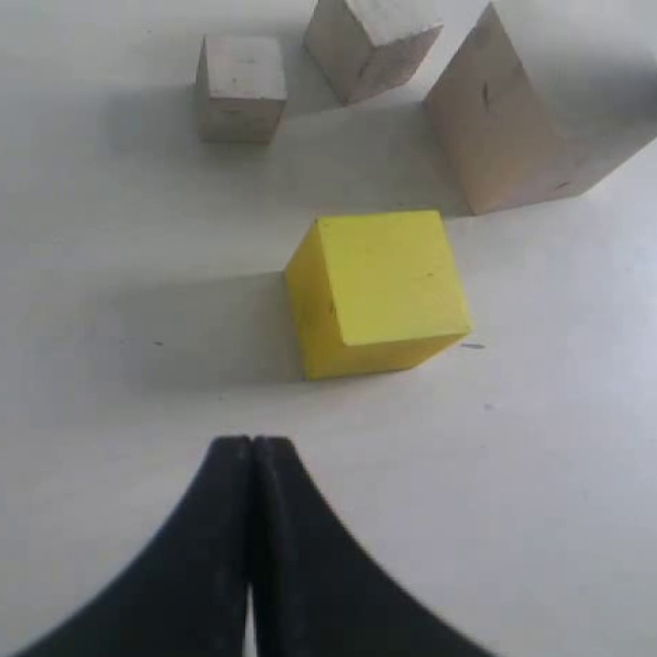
Q: From which side of the photo should a sideways-moving cover start so that the slightly smaller wood cube near column 243, row 90 stays visible longer than the small wood cube near column 370, row 45, left or right?
A: right
Q: If this photo were mirrored by mistake, on which side of the slightly smaller wood cube near column 243, row 90 would the yellow cube near column 373, row 280 appear, left or right?
A: left
